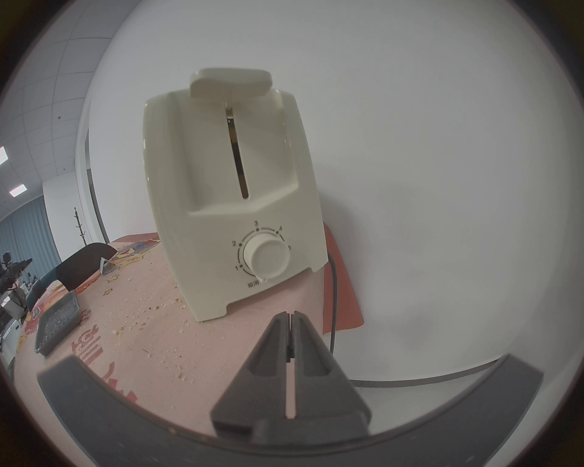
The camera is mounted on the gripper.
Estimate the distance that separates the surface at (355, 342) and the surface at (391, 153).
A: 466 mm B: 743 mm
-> A
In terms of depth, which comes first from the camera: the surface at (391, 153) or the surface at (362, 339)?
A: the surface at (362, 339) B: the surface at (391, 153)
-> B
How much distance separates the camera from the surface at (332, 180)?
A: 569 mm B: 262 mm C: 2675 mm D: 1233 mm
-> B
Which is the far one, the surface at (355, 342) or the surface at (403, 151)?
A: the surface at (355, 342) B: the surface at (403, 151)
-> A
